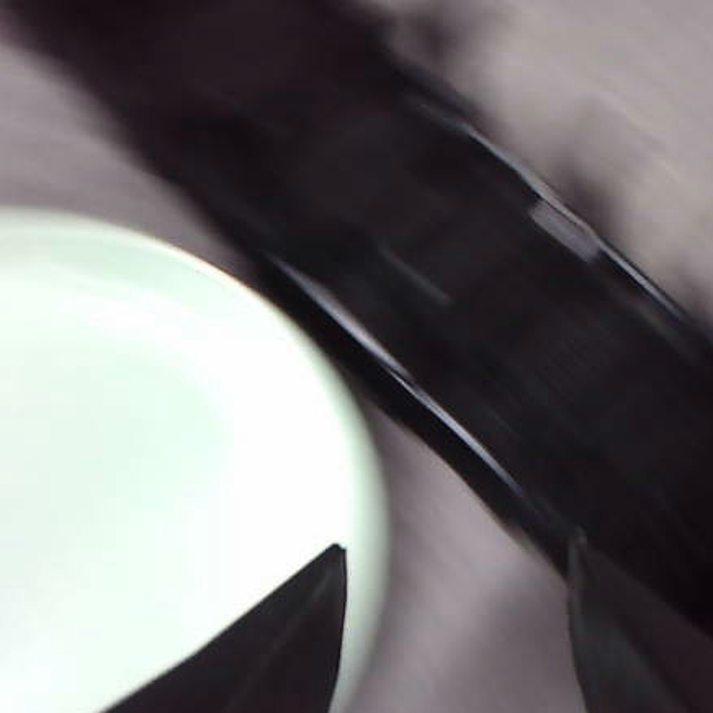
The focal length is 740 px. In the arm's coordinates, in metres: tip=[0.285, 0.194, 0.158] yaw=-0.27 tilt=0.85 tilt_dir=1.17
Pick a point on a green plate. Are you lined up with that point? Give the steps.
Green plate: pixel (98, 489)
Spot straight below the gripper: (394, 665)
Error right in the picture ≈ -0.099 m
Error up in the picture ≈ 0.049 m
Picture right, in the arm's axes = (cos(yaw), sin(yaw)) = (cos(-0.27), sin(-0.27)) = (0.964, -0.267)
Picture up, in the arm's axes = (-sin(yaw), cos(yaw)) = (0.267, 0.964)
Move = error right · picture right + error up · picture up = -0.099 · (0.964, -0.267) + 0.049 · (0.267, 0.964) = (-0.082, 0.074) m
Goal = tip + move = (0.285, 0.194) + (-0.082, 0.074) = (0.203, 0.268) m
Distance to move = √((-0.082)² + 0.074²) = 0.110 m
Lined up (within 0.02 m)? 0.110 ≥ 0.02, so no
